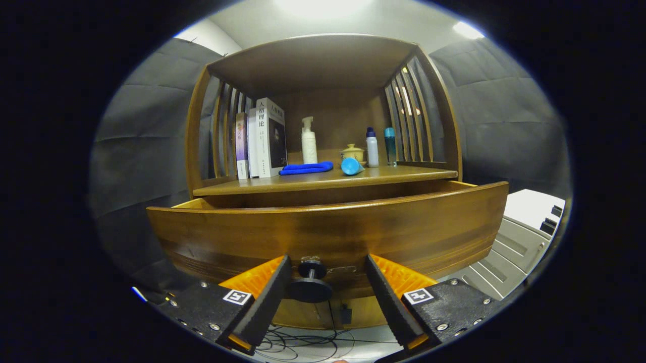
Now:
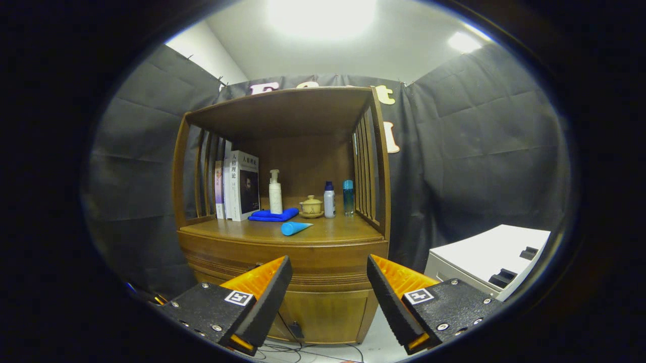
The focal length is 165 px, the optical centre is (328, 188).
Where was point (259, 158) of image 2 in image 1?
[285, 111]
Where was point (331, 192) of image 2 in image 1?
[374, 139]
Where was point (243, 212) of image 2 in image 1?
[272, 166]
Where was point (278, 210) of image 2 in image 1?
[314, 162]
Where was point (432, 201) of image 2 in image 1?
hidden
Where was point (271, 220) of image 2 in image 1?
[309, 171]
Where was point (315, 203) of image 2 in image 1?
[358, 151]
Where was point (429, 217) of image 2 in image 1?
hidden
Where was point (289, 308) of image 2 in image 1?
hidden
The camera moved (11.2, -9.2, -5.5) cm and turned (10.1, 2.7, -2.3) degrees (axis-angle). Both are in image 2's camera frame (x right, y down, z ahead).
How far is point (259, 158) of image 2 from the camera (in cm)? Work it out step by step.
Match in image 1: (285, 111)
Lens distortion: too large to triangulate
Estimated depth ~ 66.0 cm
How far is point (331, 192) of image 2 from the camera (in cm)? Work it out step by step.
Match in image 1: (374, 139)
Lens distortion: too large to triangulate
Estimated depth ~ 54.1 cm
